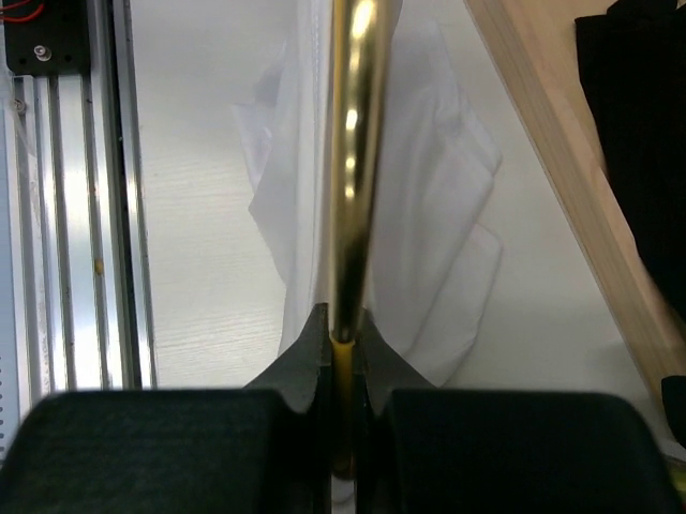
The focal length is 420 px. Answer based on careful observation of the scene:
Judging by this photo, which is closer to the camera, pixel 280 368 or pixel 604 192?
pixel 280 368

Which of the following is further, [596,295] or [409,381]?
[596,295]

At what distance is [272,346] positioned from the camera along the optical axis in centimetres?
38.6

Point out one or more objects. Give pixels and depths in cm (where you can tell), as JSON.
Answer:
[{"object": "yellow hanger", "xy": [352, 161]}, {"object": "white cloth", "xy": [440, 214], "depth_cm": 41.0}]

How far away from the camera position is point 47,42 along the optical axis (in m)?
0.388

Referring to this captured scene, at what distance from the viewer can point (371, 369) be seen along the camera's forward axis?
88mm

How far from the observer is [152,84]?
1.313 ft

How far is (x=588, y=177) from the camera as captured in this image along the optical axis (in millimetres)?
374

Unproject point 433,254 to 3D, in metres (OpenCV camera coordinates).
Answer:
(0.083, -0.007, 0.406)

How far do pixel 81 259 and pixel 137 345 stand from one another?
3.68 inches

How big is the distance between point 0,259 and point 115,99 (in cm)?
18.0

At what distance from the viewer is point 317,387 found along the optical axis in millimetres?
79

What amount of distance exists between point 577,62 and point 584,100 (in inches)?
1.61

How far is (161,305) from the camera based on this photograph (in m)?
0.382

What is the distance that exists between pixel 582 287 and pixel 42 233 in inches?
20.37

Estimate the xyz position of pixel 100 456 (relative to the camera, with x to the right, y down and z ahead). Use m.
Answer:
(-0.018, 0.014, 0.031)

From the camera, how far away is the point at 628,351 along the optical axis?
414mm

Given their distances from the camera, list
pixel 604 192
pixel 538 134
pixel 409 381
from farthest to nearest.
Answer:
pixel 538 134, pixel 604 192, pixel 409 381
